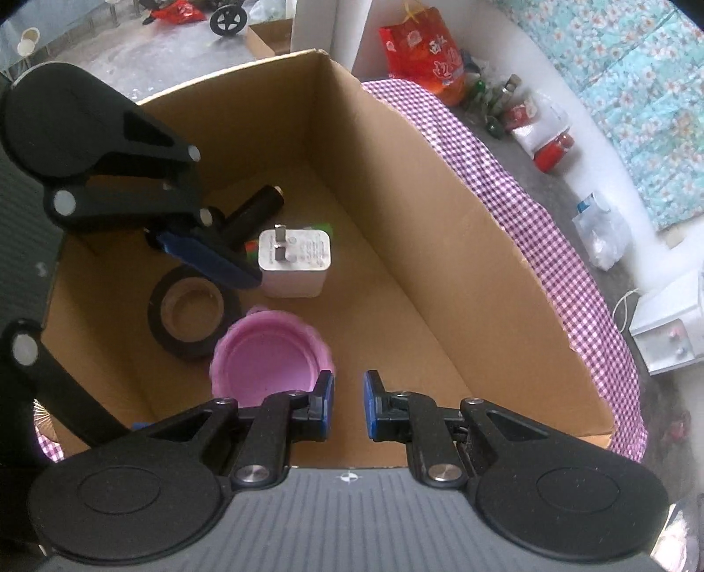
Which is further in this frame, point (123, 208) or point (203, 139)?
point (203, 139)

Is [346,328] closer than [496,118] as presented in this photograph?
Yes

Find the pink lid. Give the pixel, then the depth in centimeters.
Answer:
[263, 360], 19.3 centimeters

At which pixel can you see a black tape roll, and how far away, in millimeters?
(162, 325), 188 millimeters

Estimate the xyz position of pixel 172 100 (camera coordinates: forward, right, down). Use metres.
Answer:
(0.152, -0.110, -0.121)

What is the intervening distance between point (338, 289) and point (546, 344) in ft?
0.476

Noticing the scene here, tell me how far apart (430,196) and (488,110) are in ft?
3.958

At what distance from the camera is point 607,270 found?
36.96 inches

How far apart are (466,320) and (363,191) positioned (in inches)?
4.47

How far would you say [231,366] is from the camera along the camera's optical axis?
18.7cm

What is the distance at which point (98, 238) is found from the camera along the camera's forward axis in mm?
190

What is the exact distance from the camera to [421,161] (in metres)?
0.163

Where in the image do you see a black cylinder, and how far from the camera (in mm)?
(255,211), 229 mm

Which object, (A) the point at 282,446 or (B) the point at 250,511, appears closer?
(B) the point at 250,511

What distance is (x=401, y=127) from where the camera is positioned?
0.533 ft

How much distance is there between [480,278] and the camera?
0.169 m

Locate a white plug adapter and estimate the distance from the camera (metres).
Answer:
(295,260), 0.181 metres

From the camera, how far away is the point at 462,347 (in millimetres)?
211

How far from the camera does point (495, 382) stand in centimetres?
19.6

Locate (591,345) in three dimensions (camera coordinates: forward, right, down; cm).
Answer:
(25.0, 23.5, 4.7)

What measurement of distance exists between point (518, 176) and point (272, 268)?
3.690ft
